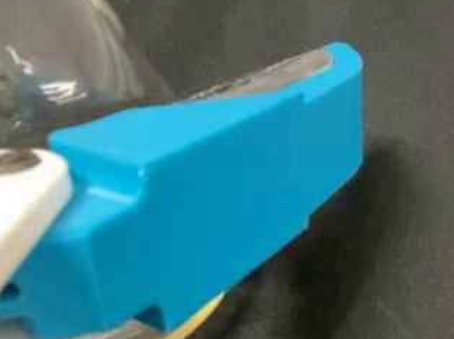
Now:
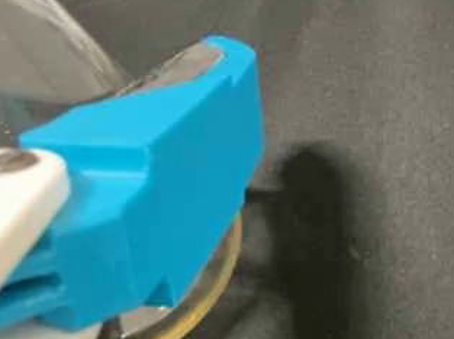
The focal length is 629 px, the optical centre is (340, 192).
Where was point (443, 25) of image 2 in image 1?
[368, 25]
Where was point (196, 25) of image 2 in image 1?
out of view
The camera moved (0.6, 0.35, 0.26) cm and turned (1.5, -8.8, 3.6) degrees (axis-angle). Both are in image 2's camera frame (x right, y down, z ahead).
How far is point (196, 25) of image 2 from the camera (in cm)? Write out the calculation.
In image 1: out of view, so can't triangulate
Estimated depth ~ 28.9 cm
